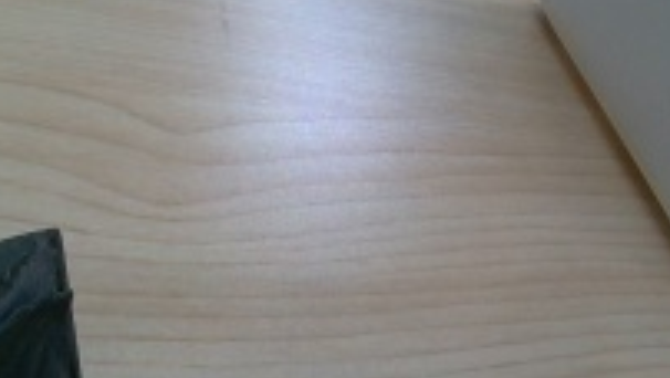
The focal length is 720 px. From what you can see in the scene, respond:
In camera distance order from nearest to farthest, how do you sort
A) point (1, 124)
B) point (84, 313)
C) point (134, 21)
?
1. point (84, 313)
2. point (1, 124)
3. point (134, 21)

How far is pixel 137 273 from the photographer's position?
150 mm

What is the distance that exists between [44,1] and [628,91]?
0.582 feet

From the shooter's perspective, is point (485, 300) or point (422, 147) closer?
point (485, 300)

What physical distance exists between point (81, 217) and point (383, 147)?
0.084 metres

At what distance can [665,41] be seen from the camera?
209 millimetres

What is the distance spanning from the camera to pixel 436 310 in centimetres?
16.2

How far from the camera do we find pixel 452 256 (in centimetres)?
17.6

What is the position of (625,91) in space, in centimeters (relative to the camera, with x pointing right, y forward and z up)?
(9.1, 22.5, 3.0)

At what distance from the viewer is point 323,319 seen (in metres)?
0.152

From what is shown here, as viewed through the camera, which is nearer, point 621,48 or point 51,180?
point 51,180

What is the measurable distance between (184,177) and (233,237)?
0.073 feet

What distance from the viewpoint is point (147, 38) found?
215 mm

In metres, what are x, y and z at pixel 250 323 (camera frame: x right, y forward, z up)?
(-0.017, 0.147, -0.028)

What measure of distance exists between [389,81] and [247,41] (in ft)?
0.151

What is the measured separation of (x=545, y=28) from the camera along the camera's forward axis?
0.288 meters

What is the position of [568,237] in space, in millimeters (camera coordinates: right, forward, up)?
(64, 194, -13)

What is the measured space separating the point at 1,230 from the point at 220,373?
5.6 cm

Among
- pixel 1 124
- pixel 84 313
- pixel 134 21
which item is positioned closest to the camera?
pixel 84 313

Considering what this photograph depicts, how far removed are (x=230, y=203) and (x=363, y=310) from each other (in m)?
0.041

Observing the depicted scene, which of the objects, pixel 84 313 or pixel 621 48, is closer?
pixel 84 313

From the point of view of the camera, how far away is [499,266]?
178 mm

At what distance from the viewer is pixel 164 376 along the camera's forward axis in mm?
133
